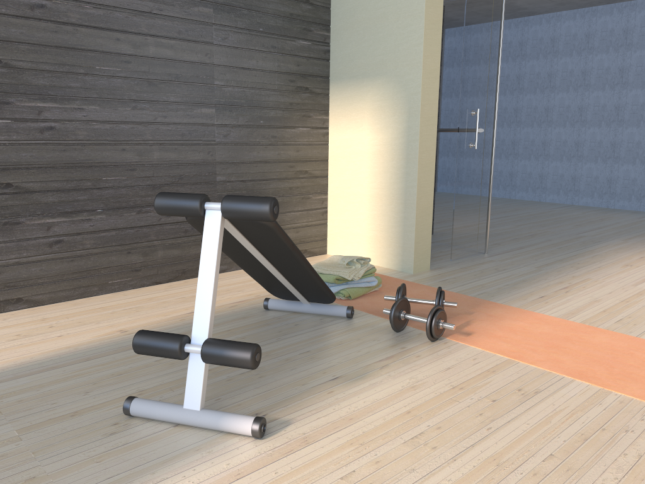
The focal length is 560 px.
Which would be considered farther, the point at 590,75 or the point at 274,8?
the point at 590,75

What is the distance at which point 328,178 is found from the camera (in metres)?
4.46

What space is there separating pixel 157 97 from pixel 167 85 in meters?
0.10

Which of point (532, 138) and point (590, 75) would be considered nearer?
point (590, 75)

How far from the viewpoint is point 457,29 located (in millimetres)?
4618

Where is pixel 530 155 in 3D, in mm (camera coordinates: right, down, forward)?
(3226, -1337, 8683)

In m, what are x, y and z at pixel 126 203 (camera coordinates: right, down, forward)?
(-1.18, -0.23, 3.35)

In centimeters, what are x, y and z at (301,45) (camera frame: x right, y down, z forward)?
(-15, -143, 408)

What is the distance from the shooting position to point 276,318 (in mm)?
2943

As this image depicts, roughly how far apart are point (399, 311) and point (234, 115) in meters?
1.86

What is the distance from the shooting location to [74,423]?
6.08 ft

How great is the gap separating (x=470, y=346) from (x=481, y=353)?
0.09m

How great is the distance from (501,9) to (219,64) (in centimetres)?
223

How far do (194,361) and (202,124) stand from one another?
215 centimetres

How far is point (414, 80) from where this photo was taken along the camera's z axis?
374 cm

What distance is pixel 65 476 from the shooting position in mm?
1566

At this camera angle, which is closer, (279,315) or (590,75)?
(279,315)

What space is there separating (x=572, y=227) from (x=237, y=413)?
17.3ft

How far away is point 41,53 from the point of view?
2.92 meters

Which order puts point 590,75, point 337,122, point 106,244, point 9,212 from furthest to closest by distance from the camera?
point 590,75 → point 337,122 → point 106,244 → point 9,212

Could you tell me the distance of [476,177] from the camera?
437 cm

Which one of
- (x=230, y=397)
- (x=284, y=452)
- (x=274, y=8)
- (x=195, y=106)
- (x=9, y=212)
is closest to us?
(x=284, y=452)

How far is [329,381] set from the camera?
7.21 ft
